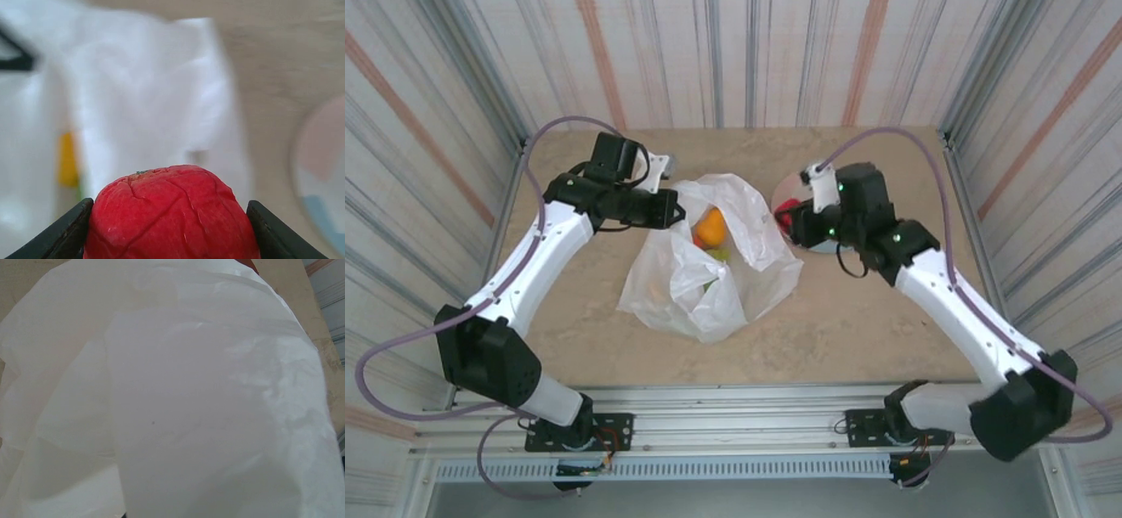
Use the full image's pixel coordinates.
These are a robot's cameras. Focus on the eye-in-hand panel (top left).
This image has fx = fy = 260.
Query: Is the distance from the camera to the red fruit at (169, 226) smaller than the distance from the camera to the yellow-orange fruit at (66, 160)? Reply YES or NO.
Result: YES
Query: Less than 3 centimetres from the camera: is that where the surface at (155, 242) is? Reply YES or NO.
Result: NO
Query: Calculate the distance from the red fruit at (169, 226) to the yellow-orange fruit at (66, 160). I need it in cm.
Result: Around 30.7 centimetres.
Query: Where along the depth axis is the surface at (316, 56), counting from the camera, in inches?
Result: It's roughly 16.2 inches from the lens.
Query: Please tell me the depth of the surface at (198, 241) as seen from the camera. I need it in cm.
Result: Somewhere near 6.8 centimetres.
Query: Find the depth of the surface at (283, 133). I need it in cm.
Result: 36.4 centimetres from the camera.
